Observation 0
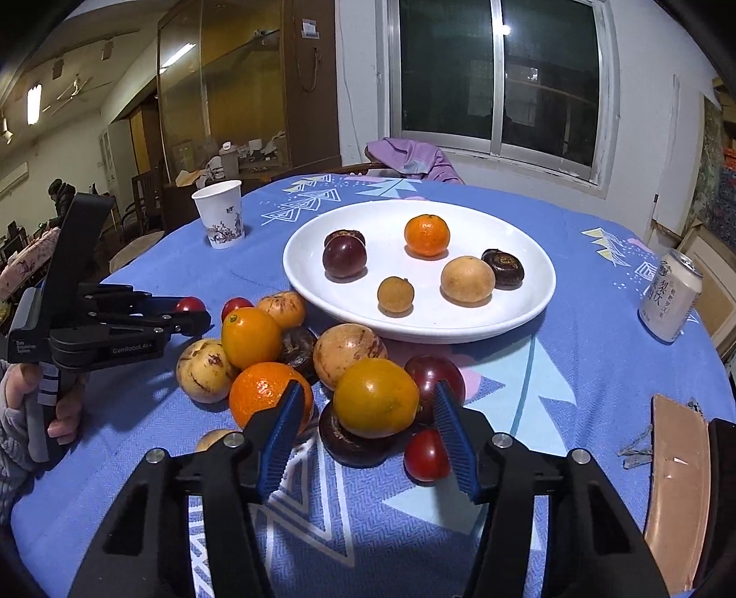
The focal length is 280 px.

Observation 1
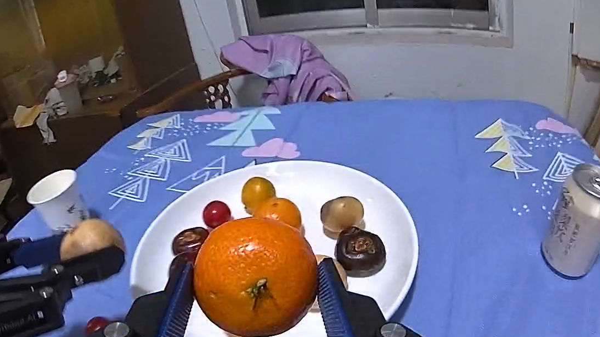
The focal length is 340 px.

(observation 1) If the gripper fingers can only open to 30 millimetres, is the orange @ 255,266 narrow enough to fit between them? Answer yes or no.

No

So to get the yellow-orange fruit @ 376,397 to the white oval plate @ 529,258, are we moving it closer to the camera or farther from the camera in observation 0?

Farther

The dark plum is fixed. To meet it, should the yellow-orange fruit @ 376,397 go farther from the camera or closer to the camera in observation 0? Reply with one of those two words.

Farther

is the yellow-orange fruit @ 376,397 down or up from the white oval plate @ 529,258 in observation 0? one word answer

Down

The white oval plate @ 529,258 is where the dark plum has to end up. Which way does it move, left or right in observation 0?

Right

